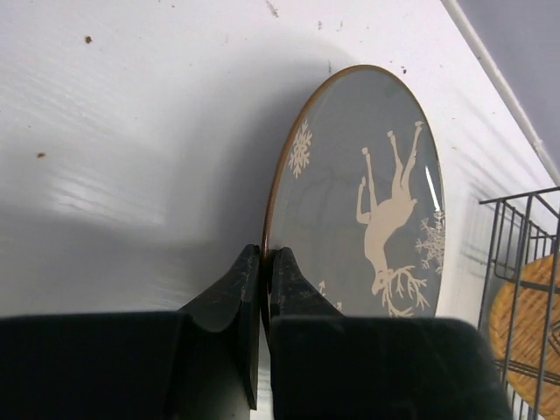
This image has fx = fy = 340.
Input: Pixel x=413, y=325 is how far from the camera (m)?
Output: About 0.033 m.
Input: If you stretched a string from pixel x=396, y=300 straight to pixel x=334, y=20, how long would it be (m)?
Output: About 0.190 m.
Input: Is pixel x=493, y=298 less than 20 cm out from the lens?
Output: Nope.
